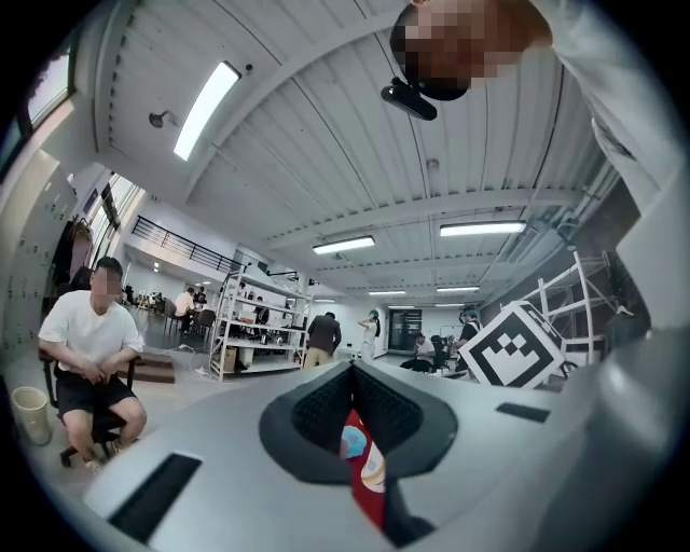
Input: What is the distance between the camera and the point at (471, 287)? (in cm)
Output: 382.2 centimetres from the camera.
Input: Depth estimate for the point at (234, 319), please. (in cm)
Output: The point at (234, 319) sits about 251.9 centimetres away.
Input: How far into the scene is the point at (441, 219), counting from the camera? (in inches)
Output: Maybe 89.7 inches.
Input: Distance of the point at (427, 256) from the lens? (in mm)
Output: 3437 millimetres from the camera.
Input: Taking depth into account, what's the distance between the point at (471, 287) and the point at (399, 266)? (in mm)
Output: 2174 millimetres
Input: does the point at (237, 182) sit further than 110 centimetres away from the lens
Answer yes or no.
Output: Yes.
